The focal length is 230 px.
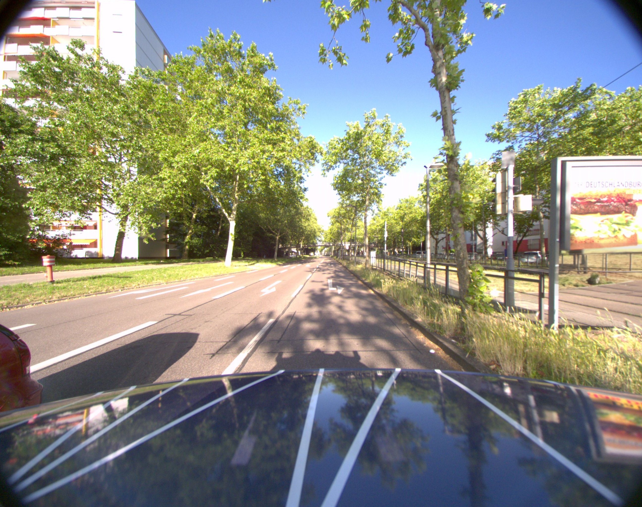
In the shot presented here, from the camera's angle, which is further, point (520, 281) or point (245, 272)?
point (245, 272)

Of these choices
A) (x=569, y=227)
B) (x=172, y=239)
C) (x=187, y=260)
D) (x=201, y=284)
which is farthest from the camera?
(x=172, y=239)

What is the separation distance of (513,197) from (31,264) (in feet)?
84.0

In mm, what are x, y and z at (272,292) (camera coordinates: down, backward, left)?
(1661, -10180, 2263)

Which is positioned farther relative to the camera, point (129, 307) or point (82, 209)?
point (82, 209)

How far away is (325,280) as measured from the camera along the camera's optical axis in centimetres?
1413

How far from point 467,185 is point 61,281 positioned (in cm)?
1717

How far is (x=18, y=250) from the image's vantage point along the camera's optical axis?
46.8 feet

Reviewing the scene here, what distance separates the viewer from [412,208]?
40.0 metres

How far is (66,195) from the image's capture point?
14173 millimetres

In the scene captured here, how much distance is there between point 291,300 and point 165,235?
143 feet

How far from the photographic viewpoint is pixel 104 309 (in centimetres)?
763

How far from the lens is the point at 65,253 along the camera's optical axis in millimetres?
18783

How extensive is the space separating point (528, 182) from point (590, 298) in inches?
932

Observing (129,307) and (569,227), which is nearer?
(569,227)

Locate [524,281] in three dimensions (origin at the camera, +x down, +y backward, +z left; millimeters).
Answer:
(426, -3779, -3396)

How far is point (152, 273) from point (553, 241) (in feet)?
62.3

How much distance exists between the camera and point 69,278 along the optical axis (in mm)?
12185

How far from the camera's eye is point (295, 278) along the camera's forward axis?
618 inches

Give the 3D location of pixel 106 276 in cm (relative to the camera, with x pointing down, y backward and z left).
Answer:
(115, -1270, 1215)

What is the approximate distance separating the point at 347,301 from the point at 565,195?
577 centimetres

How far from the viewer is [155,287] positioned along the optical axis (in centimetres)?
1229

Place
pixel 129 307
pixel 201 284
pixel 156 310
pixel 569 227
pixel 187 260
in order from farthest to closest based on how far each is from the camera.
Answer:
1. pixel 187 260
2. pixel 201 284
3. pixel 129 307
4. pixel 156 310
5. pixel 569 227
